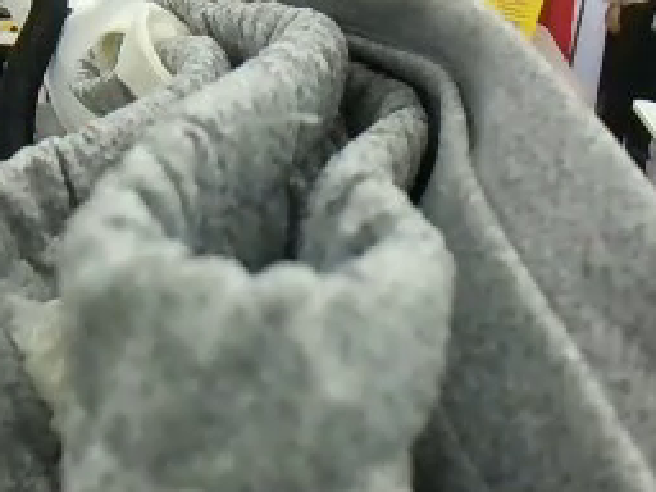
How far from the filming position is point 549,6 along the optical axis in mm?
3966

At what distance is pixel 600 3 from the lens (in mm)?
4231

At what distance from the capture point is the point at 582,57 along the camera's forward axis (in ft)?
14.249

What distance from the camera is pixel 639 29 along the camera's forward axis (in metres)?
3.961

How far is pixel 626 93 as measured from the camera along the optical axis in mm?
4155
